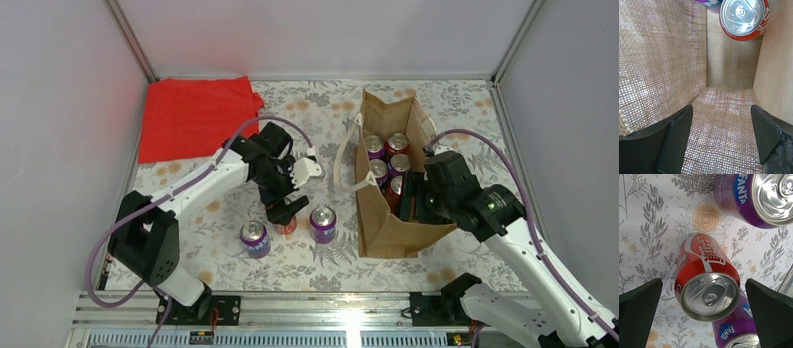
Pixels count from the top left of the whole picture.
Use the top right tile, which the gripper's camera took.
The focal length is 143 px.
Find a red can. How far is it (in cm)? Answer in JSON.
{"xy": [744, 18], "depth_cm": 17.2}
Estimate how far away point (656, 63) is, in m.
0.177
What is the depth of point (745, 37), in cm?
18.2
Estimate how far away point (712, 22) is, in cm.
29.2
